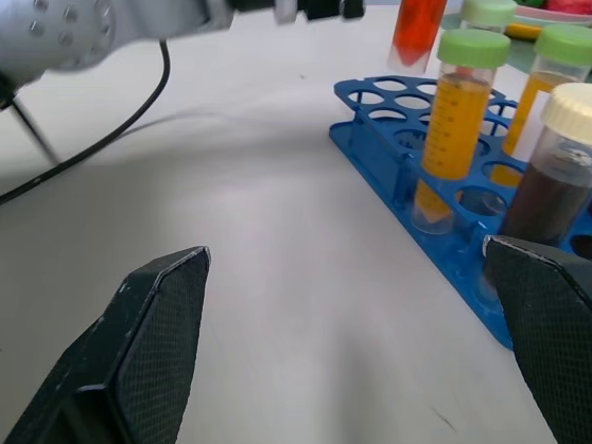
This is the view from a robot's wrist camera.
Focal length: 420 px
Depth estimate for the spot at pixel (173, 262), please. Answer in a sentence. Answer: The image puts the spot at pixel (173, 262) at a depth of 8.4 centimetres.
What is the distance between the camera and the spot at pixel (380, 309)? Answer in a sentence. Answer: Looking through the camera, the spot at pixel (380, 309) is about 21.8 centimetres away.
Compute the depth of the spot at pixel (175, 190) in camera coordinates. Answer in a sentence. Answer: The camera is separated from the spot at pixel (175, 190) by 29.0 centimetres.
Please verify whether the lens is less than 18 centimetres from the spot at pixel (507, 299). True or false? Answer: True.
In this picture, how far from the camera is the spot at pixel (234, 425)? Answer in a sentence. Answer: The camera depth at the spot at pixel (234, 425) is 16.6 centimetres.
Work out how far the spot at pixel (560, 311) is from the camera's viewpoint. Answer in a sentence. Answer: The z-distance from the camera to the spot at pixel (560, 311) is 7.0 centimetres.
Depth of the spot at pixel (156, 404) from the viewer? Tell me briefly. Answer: The spot at pixel (156, 404) sits 6.7 centimetres from the camera.
